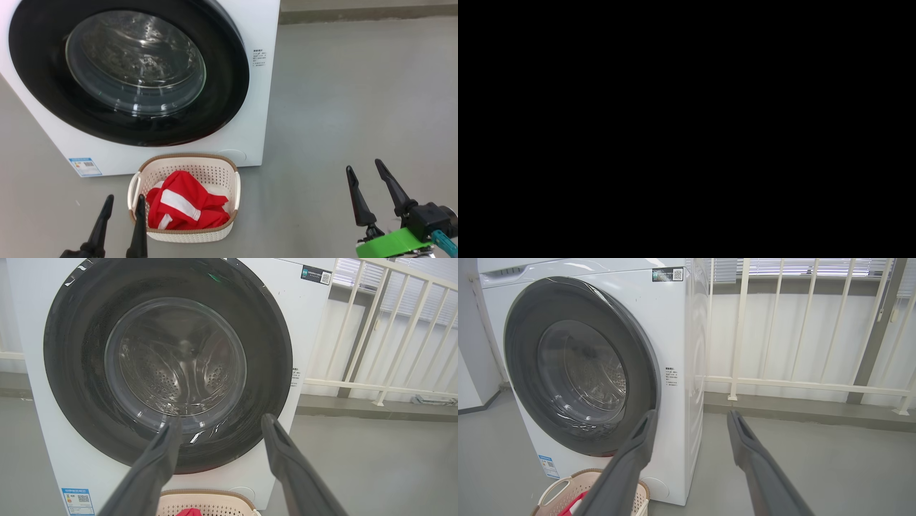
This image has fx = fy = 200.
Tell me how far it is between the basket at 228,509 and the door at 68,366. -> 0.526 m.
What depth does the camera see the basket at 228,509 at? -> 0.560 m.
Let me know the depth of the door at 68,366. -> 0.363 m.
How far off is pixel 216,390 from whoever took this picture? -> 0.504 m.
